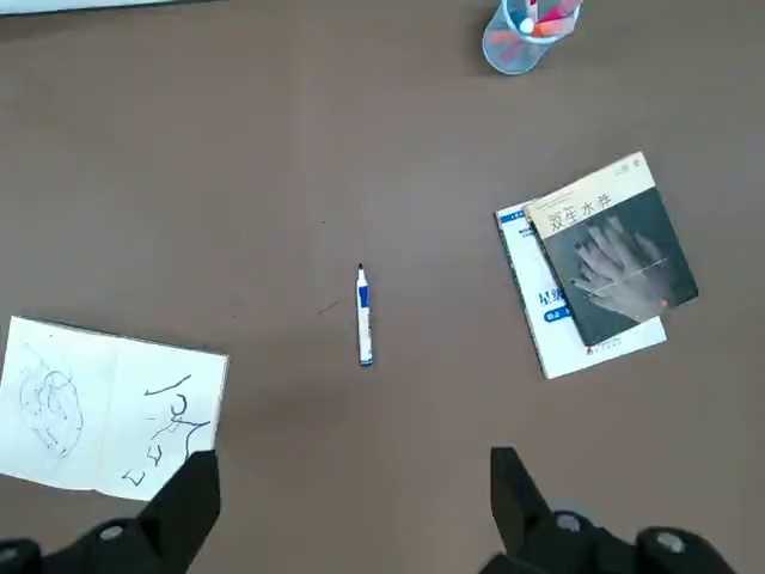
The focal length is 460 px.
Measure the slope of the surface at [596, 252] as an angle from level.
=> 2°
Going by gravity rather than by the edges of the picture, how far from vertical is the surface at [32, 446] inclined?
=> 86°
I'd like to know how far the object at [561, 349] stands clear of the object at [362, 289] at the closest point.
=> 18.7 cm
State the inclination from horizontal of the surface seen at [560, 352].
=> 2°
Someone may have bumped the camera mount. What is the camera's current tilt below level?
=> 87°
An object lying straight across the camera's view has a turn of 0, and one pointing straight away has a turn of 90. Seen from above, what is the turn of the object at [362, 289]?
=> 87°
